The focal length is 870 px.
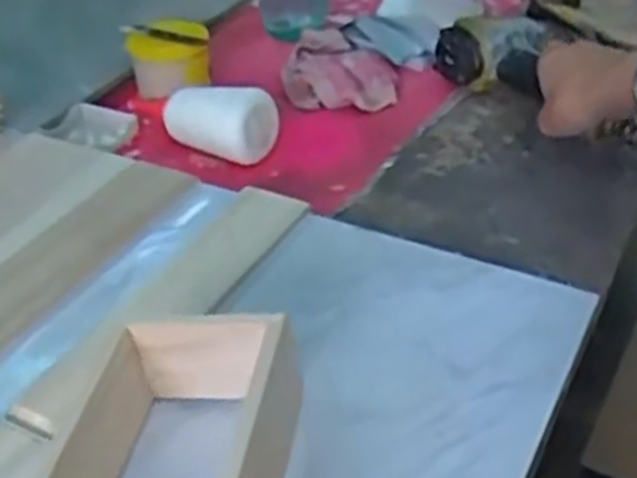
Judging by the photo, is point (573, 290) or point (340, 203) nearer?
point (573, 290)

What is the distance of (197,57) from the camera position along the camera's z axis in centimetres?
86.9

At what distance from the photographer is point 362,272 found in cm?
61.8

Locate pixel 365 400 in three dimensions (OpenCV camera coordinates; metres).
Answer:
(0.028, 0.095, 0.516)

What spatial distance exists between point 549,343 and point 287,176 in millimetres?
290

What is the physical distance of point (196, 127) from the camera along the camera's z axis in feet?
2.542

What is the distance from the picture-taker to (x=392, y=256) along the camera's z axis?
24.89 inches

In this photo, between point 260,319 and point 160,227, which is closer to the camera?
point 260,319

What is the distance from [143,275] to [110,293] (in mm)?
28

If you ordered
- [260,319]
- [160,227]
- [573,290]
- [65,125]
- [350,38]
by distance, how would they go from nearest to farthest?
[260,319], [573,290], [160,227], [65,125], [350,38]

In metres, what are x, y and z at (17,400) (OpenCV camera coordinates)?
(-0.177, 0.095, 0.505)

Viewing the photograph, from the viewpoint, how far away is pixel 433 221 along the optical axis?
690 millimetres

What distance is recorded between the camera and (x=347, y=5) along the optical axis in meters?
1.097

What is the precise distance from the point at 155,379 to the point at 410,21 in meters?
0.635

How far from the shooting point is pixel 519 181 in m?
0.735

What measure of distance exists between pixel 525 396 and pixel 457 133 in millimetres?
347

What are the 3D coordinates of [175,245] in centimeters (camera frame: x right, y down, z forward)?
(-10.5, 0.5, 63.7)

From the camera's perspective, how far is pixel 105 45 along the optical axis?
1131mm

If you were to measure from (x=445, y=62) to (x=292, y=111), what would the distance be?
6.16 inches

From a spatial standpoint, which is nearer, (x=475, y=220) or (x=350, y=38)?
(x=475, y=220)

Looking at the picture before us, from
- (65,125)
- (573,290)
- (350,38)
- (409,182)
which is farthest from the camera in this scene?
(350,38)

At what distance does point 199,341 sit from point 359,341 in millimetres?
114

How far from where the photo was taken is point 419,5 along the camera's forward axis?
1.037 metres
